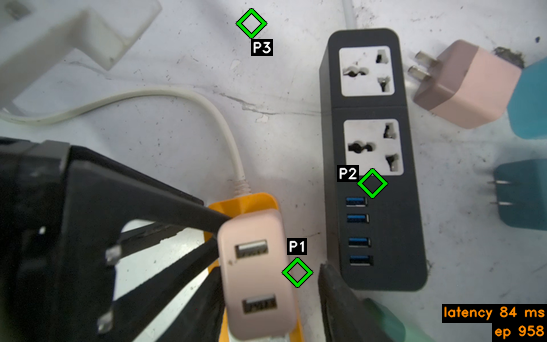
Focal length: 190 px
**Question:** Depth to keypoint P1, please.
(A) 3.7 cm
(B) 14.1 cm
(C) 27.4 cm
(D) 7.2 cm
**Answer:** (B) 14.1 cm

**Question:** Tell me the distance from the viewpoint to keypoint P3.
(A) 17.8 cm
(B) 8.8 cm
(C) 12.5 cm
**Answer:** (A) 17.8 cm

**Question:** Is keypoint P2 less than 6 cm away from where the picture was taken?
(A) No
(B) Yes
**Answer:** (A) No

